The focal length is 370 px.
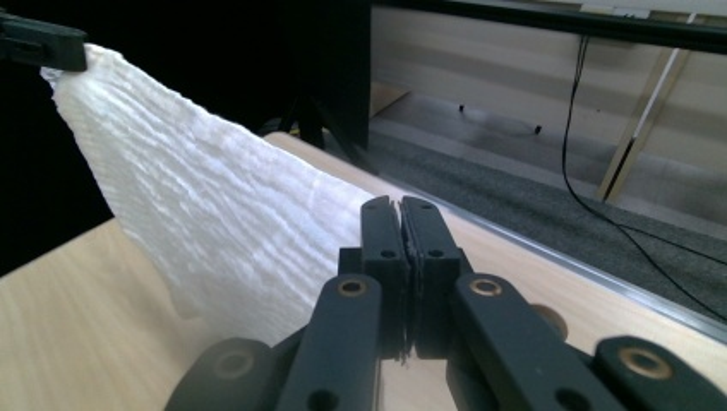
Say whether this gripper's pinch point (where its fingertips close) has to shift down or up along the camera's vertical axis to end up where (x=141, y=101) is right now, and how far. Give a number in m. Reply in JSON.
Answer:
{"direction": "up", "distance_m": 0.071}

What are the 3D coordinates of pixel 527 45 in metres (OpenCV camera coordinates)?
(0.555, -0.540, 1.251)

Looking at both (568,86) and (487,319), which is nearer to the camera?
(487,319)

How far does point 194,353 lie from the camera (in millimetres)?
383

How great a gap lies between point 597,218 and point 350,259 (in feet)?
4.983

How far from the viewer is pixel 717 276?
1.136m

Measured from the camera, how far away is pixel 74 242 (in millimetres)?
531

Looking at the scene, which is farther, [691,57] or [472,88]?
[472,88]

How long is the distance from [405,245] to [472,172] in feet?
5.236

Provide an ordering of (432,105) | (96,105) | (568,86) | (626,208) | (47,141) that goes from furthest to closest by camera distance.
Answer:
(432,105) → (626,208) → (568,86) → (47,141) → (96,105)

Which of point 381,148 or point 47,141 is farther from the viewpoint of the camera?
point 381,148

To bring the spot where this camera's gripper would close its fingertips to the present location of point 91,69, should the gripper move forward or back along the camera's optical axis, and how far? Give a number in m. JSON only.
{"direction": "forward", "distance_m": 0.133}

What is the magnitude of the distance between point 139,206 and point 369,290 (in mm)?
204

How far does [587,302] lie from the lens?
1.275 ft

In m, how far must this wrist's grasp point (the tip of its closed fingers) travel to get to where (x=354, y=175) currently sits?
0.481

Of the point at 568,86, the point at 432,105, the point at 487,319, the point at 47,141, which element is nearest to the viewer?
the point at 487,319

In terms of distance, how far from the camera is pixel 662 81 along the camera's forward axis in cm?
108.8

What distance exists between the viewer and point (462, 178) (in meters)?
1.576

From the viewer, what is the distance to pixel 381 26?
157.4 cm

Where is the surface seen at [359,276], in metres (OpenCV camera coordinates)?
(-0.001, 0.014, 0.073)

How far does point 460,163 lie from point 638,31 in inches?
36.71

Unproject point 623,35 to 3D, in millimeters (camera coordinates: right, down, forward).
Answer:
(539, -353, 766)

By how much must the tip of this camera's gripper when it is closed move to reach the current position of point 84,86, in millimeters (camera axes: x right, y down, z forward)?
(-192, -85, 131)

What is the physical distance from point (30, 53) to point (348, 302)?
296 millimetres

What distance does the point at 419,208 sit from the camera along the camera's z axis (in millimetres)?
99

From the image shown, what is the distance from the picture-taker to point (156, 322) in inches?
16.32

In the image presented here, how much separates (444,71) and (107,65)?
1.432 meters
